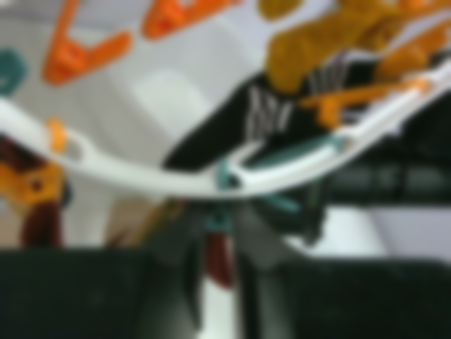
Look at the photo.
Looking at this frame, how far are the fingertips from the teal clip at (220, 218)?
Approx. 1.4 cm
